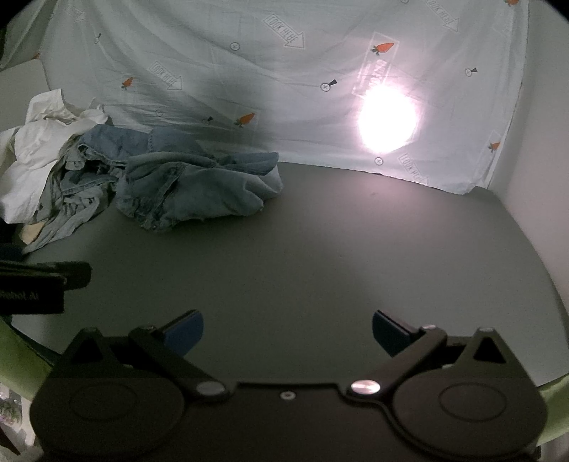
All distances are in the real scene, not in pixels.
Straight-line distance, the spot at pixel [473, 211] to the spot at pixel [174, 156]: 86.6 centimetres.
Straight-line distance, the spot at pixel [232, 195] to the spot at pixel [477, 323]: 55.6 centimetres.
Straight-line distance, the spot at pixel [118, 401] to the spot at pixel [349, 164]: 83.9 centimetres.
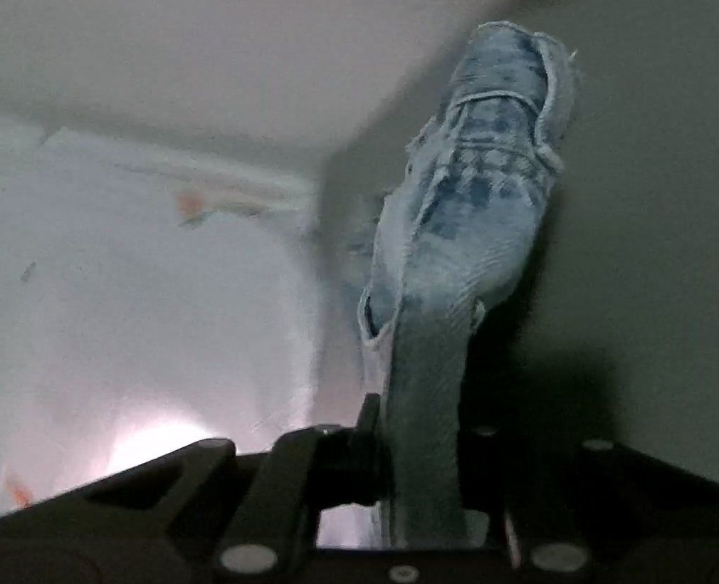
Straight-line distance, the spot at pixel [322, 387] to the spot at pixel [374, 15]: 46.8 centimetres.
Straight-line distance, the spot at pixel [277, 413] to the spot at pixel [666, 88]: 64.4 centimetres.
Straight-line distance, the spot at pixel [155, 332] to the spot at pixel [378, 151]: 38.7 centimetres.
